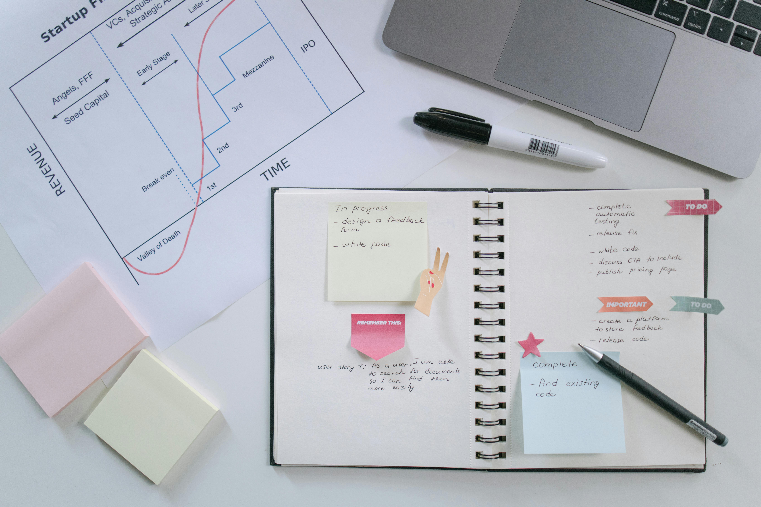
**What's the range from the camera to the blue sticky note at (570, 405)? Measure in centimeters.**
35.2 cm

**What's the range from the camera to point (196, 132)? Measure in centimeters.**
35.8 cm

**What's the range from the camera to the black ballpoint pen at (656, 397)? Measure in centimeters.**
34.6 cm

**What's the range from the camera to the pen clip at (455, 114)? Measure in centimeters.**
35.1 cm

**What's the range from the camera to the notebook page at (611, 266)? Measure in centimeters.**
35.5 cm

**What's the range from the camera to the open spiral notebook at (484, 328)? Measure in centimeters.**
35.5 cm

